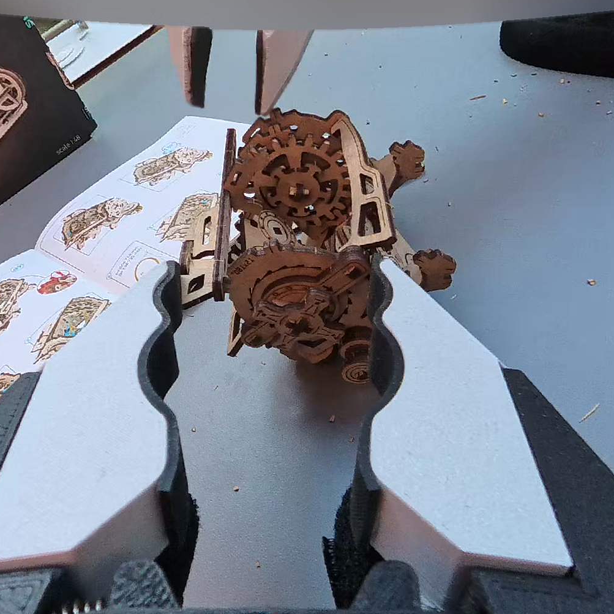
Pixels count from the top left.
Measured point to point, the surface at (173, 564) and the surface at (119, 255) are 16.9 cm apart.
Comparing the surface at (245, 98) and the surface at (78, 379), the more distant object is the surface at (245, 98).
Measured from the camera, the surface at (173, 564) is 16.5 cm away.
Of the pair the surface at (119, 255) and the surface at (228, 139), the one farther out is the surface at (119, 255).
